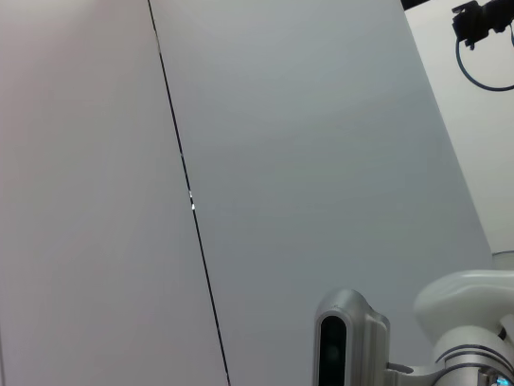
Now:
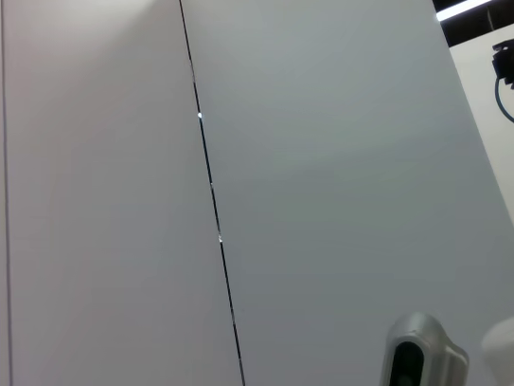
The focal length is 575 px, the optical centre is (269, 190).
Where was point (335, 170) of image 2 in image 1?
[300, 137]
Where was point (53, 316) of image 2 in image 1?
[36, 286]
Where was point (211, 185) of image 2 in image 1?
[182, 155]
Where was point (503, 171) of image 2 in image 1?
[468, 128]
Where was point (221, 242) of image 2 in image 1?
[193, 210]
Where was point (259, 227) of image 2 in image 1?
[230, 194]
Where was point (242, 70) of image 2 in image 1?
[207, 41]
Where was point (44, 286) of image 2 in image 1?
[26, 259]
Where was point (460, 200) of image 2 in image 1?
[417, 162]
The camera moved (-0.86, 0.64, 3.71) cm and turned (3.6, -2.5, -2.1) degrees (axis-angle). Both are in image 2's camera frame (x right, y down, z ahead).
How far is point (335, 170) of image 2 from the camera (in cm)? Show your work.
In image 1: (300, 137)
Lens distortion: small
Corrected for the turn = (300, 137) rotated by (-3.6, 2.5, 2.1) degrees = (326, 175)
Disparity in x = 326 - 335 = -9 px, too small to triangulate
Depth ~ 86.5 cm
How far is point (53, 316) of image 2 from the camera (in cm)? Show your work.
In image 1: (36, 286)
Lens distortion: small
Corrected for the turn = (36, 286) rotated by (-3.6, 2.5, 2.1) degrees = (58, 313)
Disparity in x = 58 - 53 = 5 px, too small to triangulate
Depth ~ 53.0 cm
